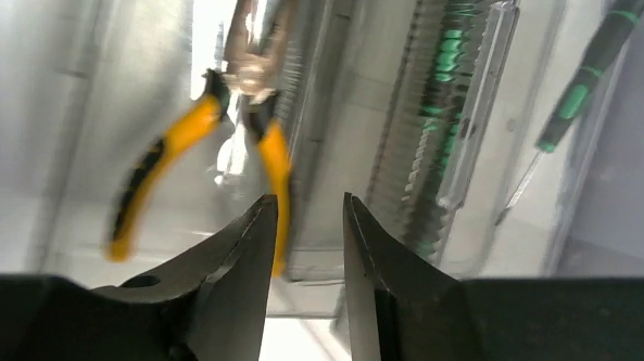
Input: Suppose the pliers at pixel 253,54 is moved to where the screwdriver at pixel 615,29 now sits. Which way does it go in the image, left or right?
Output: right
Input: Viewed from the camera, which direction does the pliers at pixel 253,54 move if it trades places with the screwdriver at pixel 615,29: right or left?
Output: right
